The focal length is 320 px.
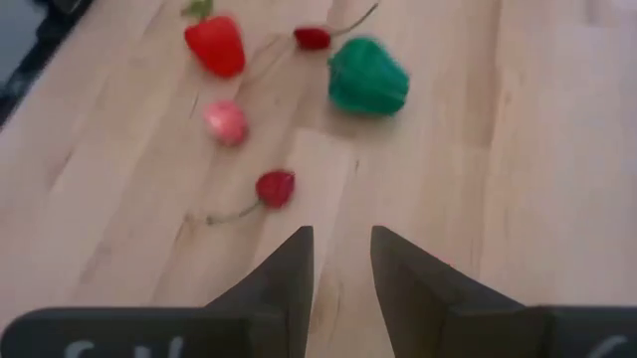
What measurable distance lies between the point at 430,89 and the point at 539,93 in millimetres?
83

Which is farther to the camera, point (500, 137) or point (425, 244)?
point (500, 137)

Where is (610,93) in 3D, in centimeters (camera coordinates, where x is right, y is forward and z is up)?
(22.2, 24.1, 6.6)

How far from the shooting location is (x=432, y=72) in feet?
0.810

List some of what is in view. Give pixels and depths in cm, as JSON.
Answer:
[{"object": "green pepper", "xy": [368, 77], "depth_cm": 19.7}, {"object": "strawberry", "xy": [216, 45], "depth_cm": 22.0}]

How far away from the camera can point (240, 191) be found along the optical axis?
0.212 m

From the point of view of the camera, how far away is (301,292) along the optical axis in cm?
7.0

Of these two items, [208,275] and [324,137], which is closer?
[208,275]

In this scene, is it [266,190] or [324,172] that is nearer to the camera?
[266,190]

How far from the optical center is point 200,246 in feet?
0.655

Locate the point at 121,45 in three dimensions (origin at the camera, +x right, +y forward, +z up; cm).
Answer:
(-15.5, 25.4, 10.9)

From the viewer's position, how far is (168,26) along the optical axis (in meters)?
0.262

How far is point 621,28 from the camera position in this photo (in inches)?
10.42

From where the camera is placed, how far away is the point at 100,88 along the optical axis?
0.240 metres

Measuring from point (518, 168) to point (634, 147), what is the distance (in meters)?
0.088

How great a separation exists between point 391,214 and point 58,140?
0.776ft

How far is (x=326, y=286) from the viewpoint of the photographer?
0.192 m

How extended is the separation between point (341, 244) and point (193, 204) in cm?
9.9
